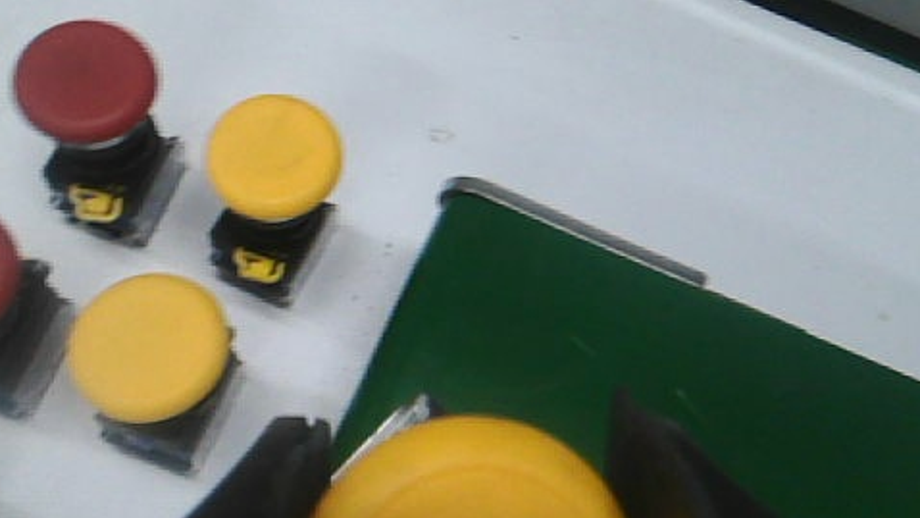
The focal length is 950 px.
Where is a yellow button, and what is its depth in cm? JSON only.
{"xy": [151, 339], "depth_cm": 23.9}
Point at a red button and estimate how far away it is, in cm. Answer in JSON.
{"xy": [83, 79], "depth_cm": 26.3}
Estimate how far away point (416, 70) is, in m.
0.367
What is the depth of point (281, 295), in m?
0.313
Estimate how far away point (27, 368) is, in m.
0.283
